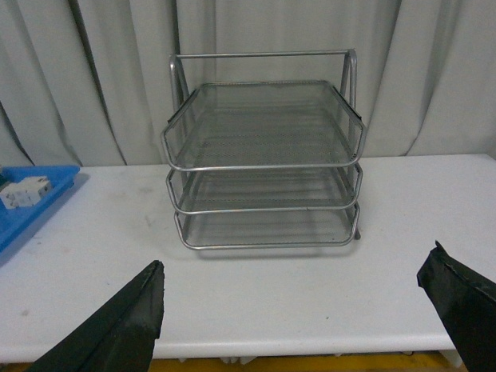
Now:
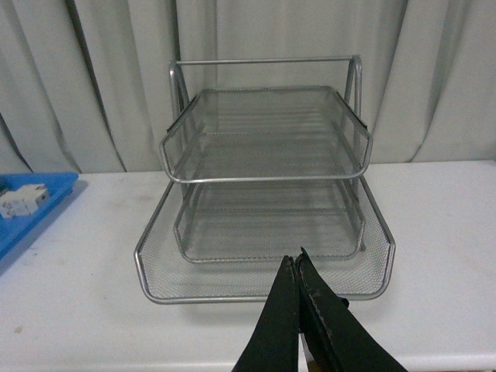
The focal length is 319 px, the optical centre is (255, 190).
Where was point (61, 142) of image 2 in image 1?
[63, 135]
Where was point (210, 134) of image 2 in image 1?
[209, 126]
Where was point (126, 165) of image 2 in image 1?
[126, 158]
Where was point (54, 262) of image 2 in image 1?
[58, 250]
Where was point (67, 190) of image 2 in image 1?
[68, 182]
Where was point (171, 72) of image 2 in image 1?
[171, 65]
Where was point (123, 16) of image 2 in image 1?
[124, 10]
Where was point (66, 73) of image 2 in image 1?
[68, 66]
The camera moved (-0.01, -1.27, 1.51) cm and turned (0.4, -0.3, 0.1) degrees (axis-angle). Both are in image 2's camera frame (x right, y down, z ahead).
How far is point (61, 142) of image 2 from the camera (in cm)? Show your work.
In image 1: (63, 135)
Lens distortion: small
With the camera's turn undone = (63, 135) rotated by (-0.4, 0.3, -0.1) degrees = (65, 138)
Shift in x = 65 − 61 = 4 px, too small to triangulate
Depth ≈ 71.2 cm
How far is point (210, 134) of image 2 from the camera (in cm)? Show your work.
In image 1: (209, 126)
Lens distortion: small
With the camera's turn undone = (209, 126) rotated by (-0.4, 0.3, -0.1) degrees = (211, 128)
Shift in y = 128 − 134 = -6 px, too small to triangulate
Depth ≈ 70.1 cm
